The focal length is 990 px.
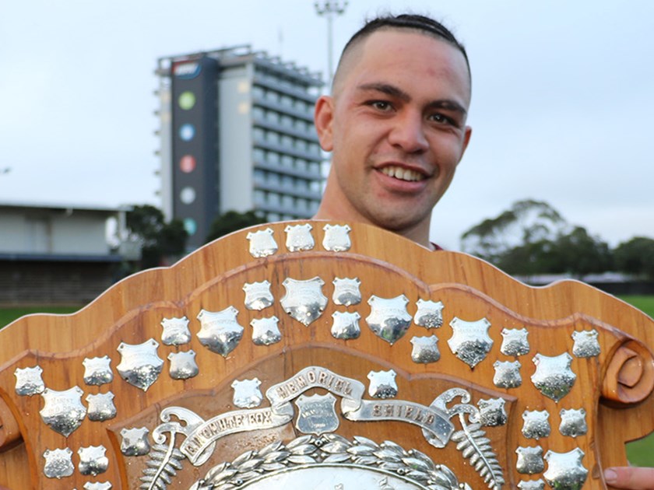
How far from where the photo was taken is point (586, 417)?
156 centimetres

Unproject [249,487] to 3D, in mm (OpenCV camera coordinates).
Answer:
(-115, 364, 1498)

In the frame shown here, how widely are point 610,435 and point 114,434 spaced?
2.65 feet

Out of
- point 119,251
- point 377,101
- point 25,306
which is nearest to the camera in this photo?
point 377,101

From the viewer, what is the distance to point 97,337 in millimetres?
1598

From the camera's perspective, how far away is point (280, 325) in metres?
1.57

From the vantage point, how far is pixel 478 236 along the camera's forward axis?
7622 centimetres

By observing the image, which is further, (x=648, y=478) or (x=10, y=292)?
(x=10, y=292)

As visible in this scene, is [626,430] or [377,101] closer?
[626,430]

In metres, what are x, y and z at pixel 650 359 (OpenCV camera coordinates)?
(0.53, 0.19, 1.58)

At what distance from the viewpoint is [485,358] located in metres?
1.56

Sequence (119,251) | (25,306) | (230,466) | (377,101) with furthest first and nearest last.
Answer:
(119,251), (25,306), (377,101), (230,466)

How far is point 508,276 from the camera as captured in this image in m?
1.59

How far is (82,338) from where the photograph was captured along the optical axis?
5.25 feet

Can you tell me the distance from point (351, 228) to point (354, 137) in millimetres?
476

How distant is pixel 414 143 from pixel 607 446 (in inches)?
28.1

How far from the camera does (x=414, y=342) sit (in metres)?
1.57

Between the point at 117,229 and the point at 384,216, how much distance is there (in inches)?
2120

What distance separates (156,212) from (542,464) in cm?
6494

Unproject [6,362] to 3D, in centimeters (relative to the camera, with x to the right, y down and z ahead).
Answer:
(-50, 18, 161)

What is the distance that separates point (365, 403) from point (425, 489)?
161mm

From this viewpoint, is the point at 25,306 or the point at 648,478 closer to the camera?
the point at 648,478

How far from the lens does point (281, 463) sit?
150 centimetres
